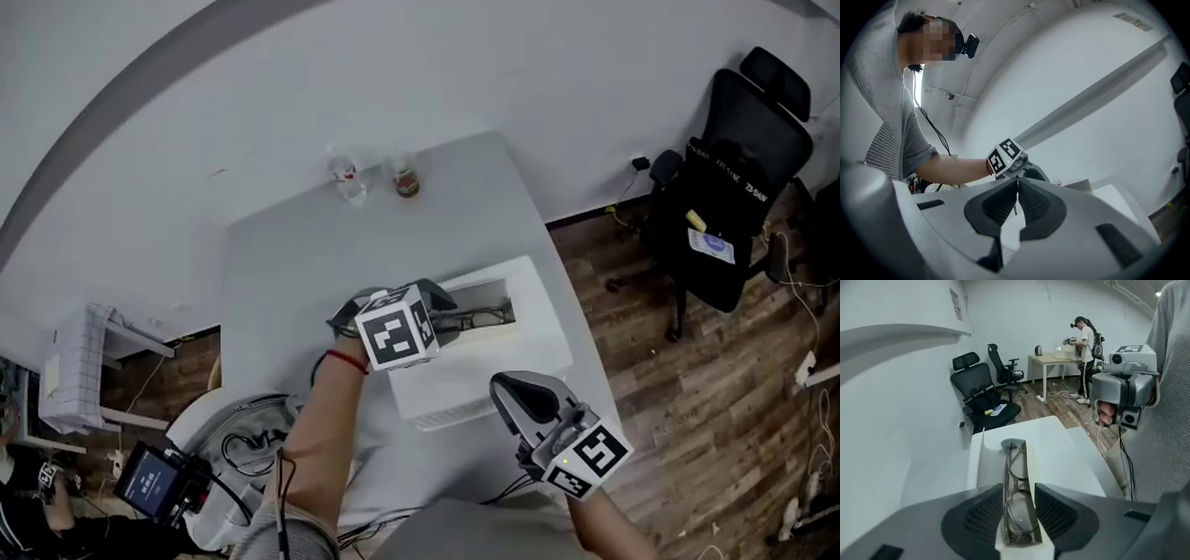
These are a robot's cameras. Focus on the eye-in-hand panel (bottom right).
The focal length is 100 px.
shallower of point column 1066, row 439 and point column 1050, row 383 ... point column 1066, row 439
shallower of point column 1040, row 405 and point column 946, row 390 ... point column 946, row 390
shallower of point column 1077, row 479 and point column 1076, row 405 ... point column 1077, row 479
camera depth of point column 968, row 339 ... 1.8 meters
Euclidean point column 1076, row 405–point column 1066, row 439 ... 2.0 meters
